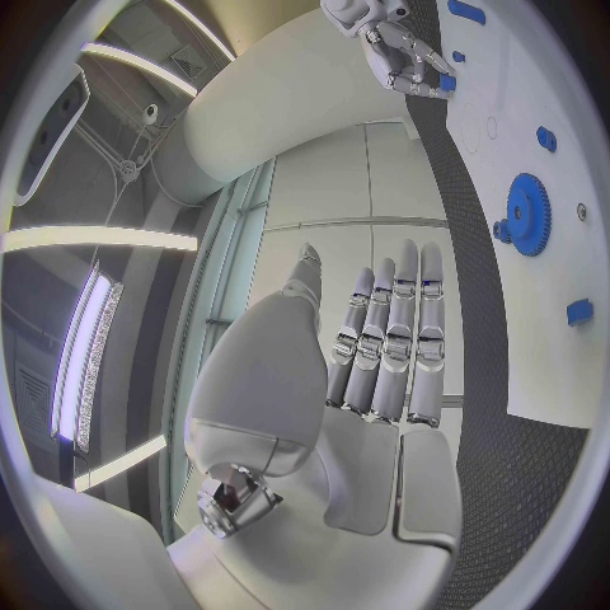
How far does pixel x=188, y=201 lie from the point of view of this shot? [meters]
1.44 metres
Can you tell me which is farther away, pixel x=370, y=183 or pixel x=178, y=418?
Pixel x=178, y=418
I want to know how far pixel x=219, y=187 is from the camera. [meters]
1.43 metres
Which is the more faraway one, pixel x=177, y=192 or pixel x=187, y=216?
Pixel x=187, y=216
Pixel x=370, y=178: less than 3 metres from camera? Write 1 for yes and 0 for no.
1
How much distance lies between pixel x=370, y=183 and pixel x=187, y=216, point to point? [meters]
1.85 metres
